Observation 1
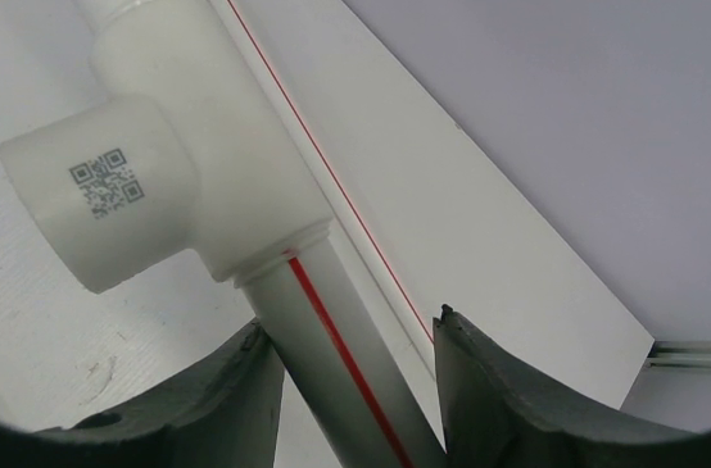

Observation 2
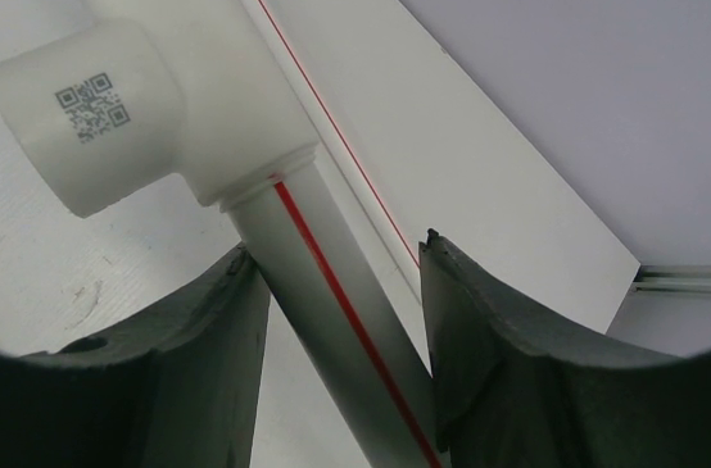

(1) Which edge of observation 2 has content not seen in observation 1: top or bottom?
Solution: Bottom.
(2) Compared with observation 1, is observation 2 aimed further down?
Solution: Yes.
